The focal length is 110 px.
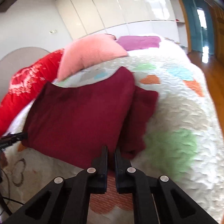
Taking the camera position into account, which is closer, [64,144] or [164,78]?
[64,144]

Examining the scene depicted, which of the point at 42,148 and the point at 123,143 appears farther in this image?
the point at 42,148

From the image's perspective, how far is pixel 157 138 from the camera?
0.551ft

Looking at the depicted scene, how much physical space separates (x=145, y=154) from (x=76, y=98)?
0.767ft

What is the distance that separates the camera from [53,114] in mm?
270

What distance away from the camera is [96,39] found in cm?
50.0

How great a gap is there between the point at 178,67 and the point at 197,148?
0.304m

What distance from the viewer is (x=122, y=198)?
115 millimetres

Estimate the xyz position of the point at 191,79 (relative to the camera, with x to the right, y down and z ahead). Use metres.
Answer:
(0.247, -0.107, 0.251)

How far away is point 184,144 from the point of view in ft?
0.464

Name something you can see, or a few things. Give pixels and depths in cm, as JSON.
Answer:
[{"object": "purple cloth", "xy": [138, 42], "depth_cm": 60.4}, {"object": "garment", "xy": [82, 112], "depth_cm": 24.0}]

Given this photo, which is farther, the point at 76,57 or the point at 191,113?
the point at 76,57

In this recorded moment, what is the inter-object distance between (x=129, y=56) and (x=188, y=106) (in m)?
0.424

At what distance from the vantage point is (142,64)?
0.391m

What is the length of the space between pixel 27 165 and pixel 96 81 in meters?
0.378

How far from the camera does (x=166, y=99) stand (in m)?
0.221

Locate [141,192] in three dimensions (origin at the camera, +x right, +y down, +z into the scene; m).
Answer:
(0.019, 0.049, 0.049)

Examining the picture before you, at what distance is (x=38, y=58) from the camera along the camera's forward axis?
4.359ft
